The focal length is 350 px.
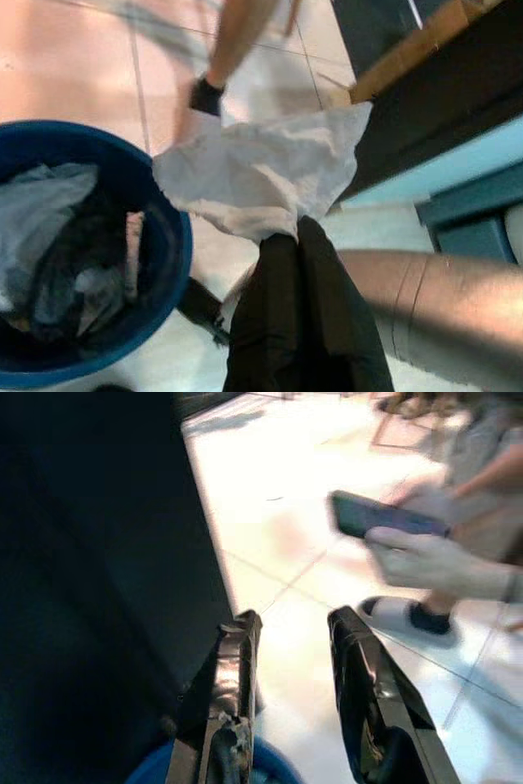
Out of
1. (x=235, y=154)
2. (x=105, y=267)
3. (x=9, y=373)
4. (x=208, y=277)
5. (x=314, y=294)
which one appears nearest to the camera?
(x=314, y=294)

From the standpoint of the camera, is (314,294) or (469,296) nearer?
(314,294)

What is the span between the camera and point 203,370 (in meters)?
0.67

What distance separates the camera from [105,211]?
513mm

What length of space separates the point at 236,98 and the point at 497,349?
0.82 metres

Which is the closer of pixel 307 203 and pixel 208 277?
pixel 307 203

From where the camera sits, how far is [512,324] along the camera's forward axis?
21.2 cm

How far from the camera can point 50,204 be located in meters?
0.46

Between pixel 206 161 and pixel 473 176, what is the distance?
1.10 metres

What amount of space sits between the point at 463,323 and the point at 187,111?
748 mm

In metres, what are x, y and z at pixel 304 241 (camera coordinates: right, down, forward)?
(0.011, 0.011, 0.085)

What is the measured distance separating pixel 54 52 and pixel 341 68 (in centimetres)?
89.4

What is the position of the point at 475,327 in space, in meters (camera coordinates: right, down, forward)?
(0.139, 0.085, 0.223)

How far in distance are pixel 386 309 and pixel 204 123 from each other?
0.61 metres

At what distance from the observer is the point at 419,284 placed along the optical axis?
0.26 m

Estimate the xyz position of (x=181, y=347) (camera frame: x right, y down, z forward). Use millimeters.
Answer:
(-151, 288, 660)

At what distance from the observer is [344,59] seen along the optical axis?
1.26 metres

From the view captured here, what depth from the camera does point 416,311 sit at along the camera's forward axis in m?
0.25

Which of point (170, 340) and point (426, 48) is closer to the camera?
point (170, 340)

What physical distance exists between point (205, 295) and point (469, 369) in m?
0.48

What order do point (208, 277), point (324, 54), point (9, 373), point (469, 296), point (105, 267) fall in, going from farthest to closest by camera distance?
point (324, 54) > point (208, 277) > point (105, 267) > point (9, 373) > point (469, 296)

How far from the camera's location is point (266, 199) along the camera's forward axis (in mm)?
107

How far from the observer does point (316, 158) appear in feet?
0.40
